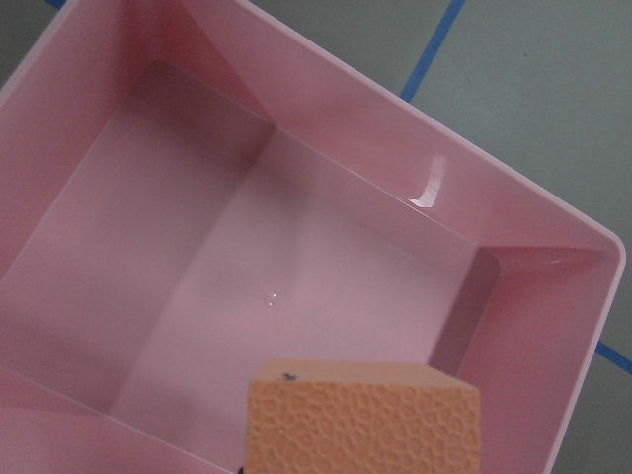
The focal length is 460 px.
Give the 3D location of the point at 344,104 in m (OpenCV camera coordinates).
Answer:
(0.016, -0.077, 0.263)

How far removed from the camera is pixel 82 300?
290 millimetres

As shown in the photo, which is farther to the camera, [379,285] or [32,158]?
[379,285]

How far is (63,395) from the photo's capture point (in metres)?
0.282

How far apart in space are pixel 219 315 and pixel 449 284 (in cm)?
17.3

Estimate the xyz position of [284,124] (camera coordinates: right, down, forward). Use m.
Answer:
(-0.022, -0.080, 0.323)

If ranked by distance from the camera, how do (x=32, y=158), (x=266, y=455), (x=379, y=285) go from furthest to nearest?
1. (x=379, y=285)
2. (x=32, y=158)
3. (x=266, y=455)

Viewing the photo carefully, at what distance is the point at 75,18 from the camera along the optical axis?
209 millimetres

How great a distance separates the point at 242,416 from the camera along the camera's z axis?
306 mm

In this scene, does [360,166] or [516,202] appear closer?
[516,202]

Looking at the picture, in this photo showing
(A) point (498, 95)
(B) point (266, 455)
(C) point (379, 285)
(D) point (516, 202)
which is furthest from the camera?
(A) point (498, 95)

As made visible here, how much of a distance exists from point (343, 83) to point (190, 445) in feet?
0.797

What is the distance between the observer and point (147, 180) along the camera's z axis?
1.004ft

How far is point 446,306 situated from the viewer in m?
0.347

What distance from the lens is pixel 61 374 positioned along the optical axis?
28.3cm

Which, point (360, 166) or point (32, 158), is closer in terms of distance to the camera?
point (32, 158)

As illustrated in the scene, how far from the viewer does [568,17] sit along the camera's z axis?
40.8cm

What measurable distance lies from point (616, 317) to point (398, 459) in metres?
0.376

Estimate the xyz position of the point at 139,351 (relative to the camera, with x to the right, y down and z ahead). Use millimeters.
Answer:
(-113, 72, 295)

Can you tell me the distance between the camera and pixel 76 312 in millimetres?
288

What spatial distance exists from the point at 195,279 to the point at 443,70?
0.256m

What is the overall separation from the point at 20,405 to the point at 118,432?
2.28 inches

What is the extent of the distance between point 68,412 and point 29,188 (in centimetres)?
13.6
